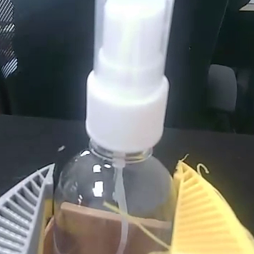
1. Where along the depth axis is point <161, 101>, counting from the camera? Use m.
About 0.099m from the camera.
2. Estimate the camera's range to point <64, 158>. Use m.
The depth is 0.291m.
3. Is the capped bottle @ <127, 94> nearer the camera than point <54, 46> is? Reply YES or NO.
YES
